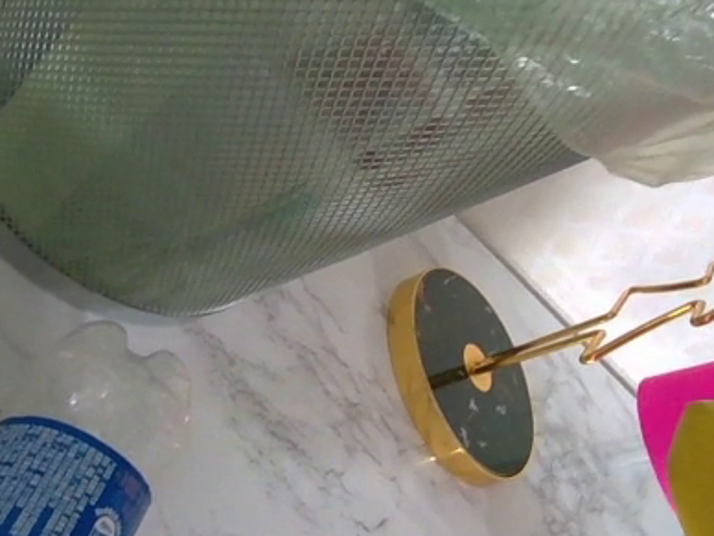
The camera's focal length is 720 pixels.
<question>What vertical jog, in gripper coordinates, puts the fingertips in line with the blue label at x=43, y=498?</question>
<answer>It's 9.8 cm down.</answer>
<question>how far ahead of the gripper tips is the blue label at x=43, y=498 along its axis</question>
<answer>6.7 cm from the fingertips.</answer>
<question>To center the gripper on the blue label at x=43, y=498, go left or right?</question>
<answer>The answer is left.</answer>
